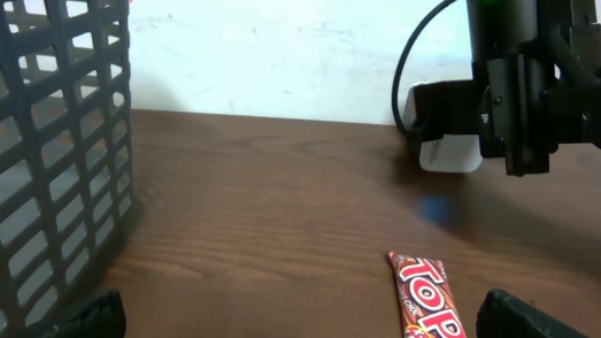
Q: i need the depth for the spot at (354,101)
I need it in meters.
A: 0.612 meters
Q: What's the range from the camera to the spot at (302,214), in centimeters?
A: 40.2 centimeters
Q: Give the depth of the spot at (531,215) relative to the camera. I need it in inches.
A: 17.1 inches
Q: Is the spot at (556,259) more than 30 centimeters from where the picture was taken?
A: yes
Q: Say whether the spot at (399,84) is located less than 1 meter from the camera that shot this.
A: yes
